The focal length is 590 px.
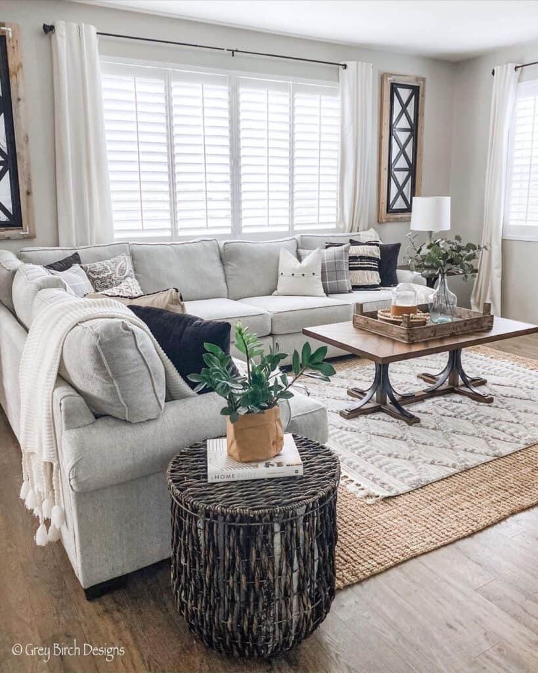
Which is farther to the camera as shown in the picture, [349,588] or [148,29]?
[148,29]

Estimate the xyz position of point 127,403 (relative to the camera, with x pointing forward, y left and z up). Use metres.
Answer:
(1.81, 0.44, -0.21)

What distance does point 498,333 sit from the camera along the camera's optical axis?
344 cm

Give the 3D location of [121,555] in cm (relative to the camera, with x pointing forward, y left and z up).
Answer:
(188, 47, -70)

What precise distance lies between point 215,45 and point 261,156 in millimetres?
944

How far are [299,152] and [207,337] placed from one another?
3779mm

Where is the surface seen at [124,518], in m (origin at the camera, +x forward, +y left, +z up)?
(1.85, 0.46, -0.57)

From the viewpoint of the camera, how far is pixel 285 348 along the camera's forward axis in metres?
4.30

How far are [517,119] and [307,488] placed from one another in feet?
16.8

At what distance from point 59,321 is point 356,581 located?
1.32 metres

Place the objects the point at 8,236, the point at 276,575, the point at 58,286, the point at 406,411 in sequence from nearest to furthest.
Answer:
the point at 276,575 → the point at 58,286 → the point at 406,411 → the point at 8,236

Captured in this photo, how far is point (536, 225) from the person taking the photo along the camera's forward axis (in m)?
5.49

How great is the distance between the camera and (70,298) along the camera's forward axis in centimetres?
221

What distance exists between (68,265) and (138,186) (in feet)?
3.66

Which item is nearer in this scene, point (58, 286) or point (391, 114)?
point (58, 286)

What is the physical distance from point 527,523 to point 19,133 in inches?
154

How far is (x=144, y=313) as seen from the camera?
2.18m

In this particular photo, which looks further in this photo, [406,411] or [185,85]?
[185,85]

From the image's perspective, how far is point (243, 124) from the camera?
16.3 feet

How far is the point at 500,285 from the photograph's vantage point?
5.86 m

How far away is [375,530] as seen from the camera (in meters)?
2.26

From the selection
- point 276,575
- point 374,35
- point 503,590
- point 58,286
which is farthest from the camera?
point 374,35

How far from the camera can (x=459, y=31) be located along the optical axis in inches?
196
